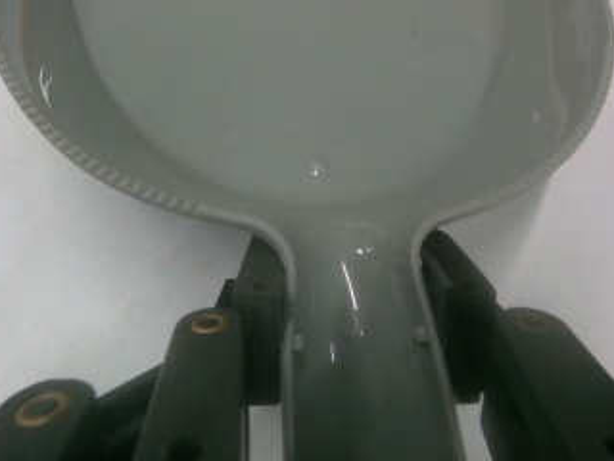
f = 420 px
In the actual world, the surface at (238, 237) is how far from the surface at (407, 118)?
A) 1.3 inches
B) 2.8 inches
B
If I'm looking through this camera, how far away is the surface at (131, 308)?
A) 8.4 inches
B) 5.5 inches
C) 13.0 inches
B
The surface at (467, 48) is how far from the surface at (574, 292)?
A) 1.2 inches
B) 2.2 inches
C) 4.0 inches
C
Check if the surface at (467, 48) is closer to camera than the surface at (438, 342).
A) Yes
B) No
B
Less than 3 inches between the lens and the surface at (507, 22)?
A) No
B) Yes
A
